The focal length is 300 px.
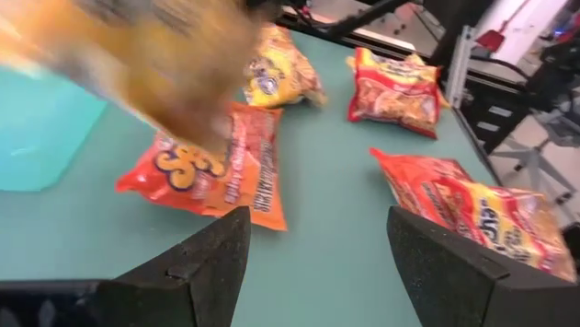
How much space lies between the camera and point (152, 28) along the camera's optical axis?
3.67 inches

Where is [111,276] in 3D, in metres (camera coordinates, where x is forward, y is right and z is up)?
(0.192, -0.115, -0.073)

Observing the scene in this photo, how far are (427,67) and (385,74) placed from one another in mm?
85

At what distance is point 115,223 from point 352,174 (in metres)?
0.222

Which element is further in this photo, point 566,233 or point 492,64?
point 492,64

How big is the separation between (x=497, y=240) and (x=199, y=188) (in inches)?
9.04

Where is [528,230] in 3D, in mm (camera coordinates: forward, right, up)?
(236, 192, -54)

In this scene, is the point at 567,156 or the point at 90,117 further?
the point at 567,156

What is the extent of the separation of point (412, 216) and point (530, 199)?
0.235 metres

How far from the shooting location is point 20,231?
19.8cm

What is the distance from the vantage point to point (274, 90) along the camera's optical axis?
0.343 metres

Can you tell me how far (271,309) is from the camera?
200mm

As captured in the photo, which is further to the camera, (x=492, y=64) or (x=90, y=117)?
(x=492, y=64)

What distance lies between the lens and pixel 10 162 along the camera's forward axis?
8.98 inches

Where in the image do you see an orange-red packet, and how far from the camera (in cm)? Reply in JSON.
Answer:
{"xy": [217, 173], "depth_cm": 23.2}

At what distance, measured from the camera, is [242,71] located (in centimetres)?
12.8

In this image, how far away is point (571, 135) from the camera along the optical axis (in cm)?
154.8

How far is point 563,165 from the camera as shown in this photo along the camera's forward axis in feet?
7.004
